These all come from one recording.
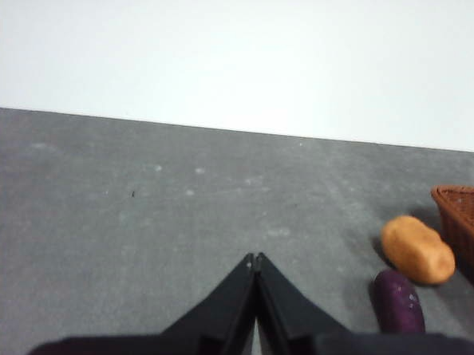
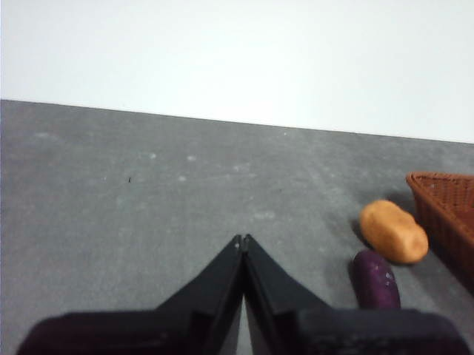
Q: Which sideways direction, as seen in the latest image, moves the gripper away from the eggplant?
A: left
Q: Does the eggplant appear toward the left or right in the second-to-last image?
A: right
